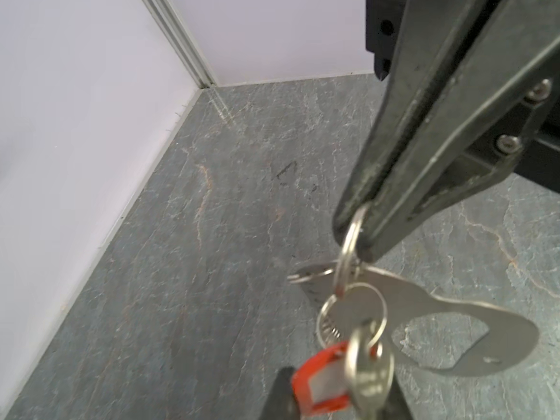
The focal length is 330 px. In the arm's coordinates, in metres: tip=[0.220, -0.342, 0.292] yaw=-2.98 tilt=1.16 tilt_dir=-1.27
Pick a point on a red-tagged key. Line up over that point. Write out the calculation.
Red-tagged key: pixel (319, 382)
Spot straight below the gripper: (324, 389)
Error right in the image ≈ 0.003 m
Error up in the image ≈ -0.001 m
Image right, in the arm's axes = (cos(yaw), sin(yaw)) = (cos(-2.98), sin(-2.98)) = (-0.987, -0.161)
Image up, in the arm's axes = (-sin(yaw), cos(yaw)) = (0.161, -0.987)
Move = error right * image right + error up * image up = 0.003 * (-0.987, -0.161) + (-0.001) * (0.161, -0.987) = (-0.003, 0.001) m
Goal = tip + move = (0.220, -0.342) + (-0.003, 0.001) = (0.217, -0.341) m
Length of the move = sqrt((-0.003)^2 + 0.001^2) = 0.003 m
Lined up already (within 0.02 m)? 0.003 < 0.02, so yes
